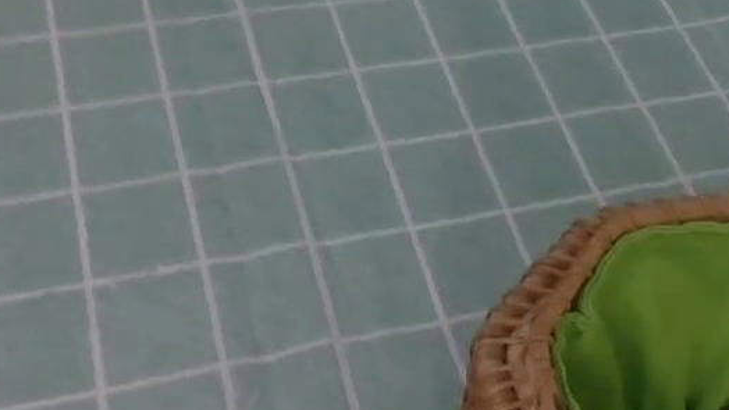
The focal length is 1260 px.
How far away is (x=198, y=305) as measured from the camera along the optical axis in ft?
1.614

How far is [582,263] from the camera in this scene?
1.148ft

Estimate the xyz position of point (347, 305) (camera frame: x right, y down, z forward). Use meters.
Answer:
(-0.006, 0.039, 0.492)

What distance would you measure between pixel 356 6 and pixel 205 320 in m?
0.203

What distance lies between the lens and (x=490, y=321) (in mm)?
340

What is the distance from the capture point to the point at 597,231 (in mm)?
362

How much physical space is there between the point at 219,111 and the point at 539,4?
6.72 inches

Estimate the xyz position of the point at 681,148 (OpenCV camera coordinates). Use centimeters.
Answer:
(14.2, -2.6, 55.5)

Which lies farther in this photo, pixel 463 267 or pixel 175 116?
pixel 175 116

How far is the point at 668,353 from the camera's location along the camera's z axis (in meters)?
0.385

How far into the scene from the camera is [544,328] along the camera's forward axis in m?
0.331

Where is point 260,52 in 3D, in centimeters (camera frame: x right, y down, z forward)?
(-4.7, -7.1, 59.7)

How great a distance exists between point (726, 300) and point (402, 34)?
0.891 feet

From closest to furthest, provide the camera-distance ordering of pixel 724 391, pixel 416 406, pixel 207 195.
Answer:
pixel 724 391 → pixel 416 406 → pixel 207 195

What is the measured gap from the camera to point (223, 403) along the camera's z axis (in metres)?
0.459

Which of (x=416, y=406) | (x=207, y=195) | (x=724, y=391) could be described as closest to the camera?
(x=724, y=391)

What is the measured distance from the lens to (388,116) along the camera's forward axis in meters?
0.568

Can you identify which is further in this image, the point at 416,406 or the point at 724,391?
the point at 416,406

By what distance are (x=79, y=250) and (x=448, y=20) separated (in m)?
0.212

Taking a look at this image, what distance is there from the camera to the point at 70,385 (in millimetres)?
466

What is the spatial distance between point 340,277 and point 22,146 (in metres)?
0.149

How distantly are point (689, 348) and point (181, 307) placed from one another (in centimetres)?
19.8

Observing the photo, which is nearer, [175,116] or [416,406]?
[416,406]
